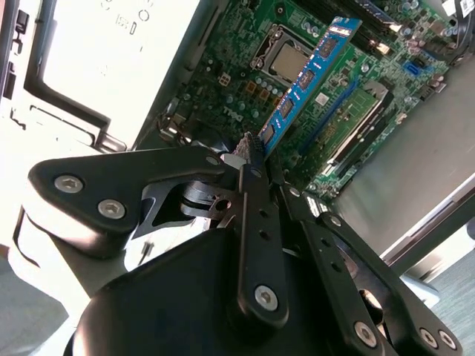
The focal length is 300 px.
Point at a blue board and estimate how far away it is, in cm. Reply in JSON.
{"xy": [342, 29], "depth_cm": 13.8}
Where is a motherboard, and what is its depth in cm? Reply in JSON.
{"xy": [263, 41], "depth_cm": 31.3}
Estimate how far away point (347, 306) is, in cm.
7.4
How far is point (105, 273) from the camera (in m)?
0.07
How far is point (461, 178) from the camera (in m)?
0.23
